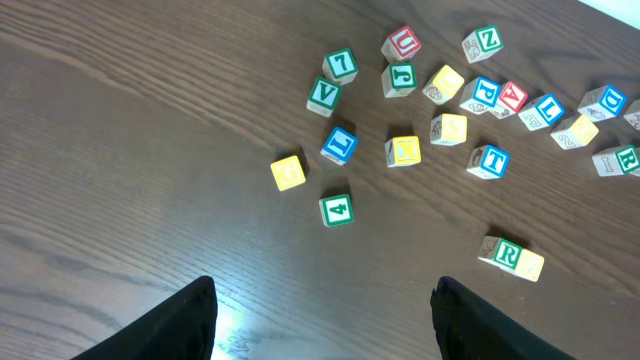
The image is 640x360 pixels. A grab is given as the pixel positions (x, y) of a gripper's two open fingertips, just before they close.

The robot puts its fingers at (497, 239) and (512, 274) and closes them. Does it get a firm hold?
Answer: No

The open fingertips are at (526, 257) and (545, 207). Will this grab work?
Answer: No

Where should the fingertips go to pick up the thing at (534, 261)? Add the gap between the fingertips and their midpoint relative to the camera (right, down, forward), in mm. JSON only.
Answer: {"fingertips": [[497, 276], [512, 237]], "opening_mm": 51, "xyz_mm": [222, 93, 392]}

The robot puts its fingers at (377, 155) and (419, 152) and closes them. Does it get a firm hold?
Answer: Yes

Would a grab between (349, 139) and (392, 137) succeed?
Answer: No

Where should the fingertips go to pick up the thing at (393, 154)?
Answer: [[365, 144], [430, 163]]

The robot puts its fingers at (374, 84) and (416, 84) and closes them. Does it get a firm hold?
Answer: Yes

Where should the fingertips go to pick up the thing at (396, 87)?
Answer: [[374, 93], [418, 77]]

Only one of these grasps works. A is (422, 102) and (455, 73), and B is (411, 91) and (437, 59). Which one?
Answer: A

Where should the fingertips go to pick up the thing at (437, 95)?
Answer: [[422, 74], [455, 101]]

